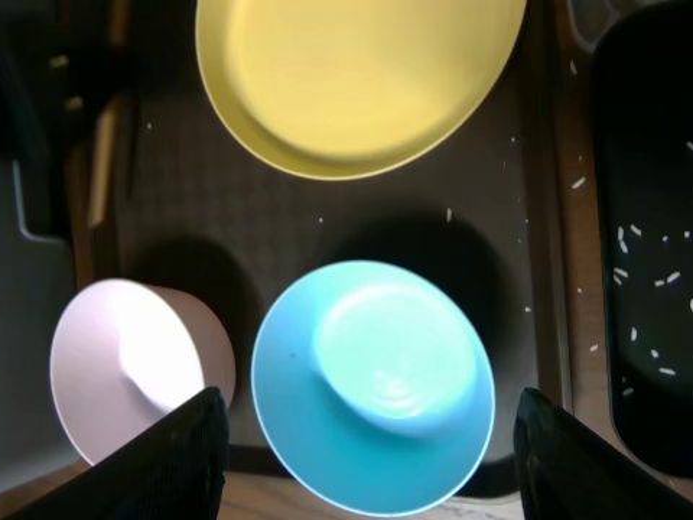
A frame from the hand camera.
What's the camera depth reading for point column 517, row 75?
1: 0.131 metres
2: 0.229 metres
2
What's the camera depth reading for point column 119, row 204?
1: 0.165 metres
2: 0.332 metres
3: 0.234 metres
2
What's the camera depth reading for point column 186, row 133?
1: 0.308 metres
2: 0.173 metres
1
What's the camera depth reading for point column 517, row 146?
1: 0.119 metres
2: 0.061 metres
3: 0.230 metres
3
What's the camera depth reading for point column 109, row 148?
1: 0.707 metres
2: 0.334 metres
2
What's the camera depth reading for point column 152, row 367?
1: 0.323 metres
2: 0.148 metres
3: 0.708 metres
1
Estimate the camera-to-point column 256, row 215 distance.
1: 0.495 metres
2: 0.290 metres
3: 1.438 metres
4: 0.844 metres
2
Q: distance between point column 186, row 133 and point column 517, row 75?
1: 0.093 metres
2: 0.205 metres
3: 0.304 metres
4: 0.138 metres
2
